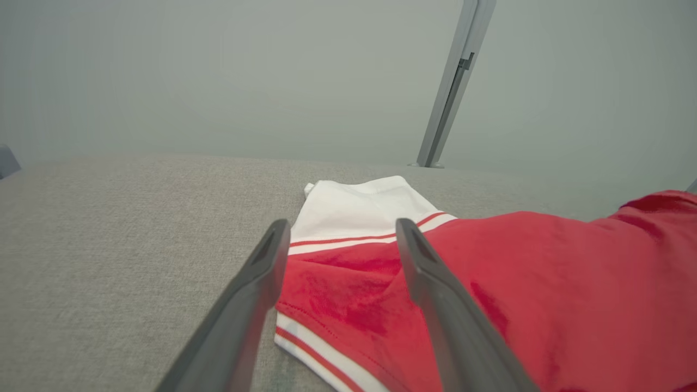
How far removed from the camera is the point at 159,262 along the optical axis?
180mm

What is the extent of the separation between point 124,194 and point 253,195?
11.8cm

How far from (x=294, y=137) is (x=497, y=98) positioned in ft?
1.617

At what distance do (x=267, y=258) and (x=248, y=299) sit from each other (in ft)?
0.050

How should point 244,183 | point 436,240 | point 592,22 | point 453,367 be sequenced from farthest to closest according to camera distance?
1. point 592,22
2. point 244,183
3. point 436,240
4. point 453,367

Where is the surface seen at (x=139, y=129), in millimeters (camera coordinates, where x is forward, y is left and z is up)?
(564, 454, 175)

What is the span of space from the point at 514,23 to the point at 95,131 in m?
0.922

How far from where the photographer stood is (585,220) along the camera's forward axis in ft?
0.981

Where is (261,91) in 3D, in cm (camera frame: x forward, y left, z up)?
(55.3, 18.2, 24.9)

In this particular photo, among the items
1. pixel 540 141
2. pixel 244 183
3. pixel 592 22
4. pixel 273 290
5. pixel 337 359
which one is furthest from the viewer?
pixel 540 141

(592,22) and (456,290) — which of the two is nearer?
(456,290)

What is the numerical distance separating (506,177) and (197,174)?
0.409 meters

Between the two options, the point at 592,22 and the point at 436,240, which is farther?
the point at 592,22

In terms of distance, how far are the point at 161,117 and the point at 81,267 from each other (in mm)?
503

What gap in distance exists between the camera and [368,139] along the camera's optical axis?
644 mm

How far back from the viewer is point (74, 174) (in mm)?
272

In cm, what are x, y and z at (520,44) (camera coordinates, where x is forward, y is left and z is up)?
(56.2, -37.4, 36.2)

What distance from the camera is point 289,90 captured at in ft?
1.837

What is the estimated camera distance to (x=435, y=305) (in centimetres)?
7.2

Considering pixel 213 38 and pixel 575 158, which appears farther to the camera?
pixel 575 158

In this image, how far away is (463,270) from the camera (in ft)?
0.558

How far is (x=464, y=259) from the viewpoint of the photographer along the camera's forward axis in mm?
175

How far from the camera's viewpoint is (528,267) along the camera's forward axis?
17.3 cm
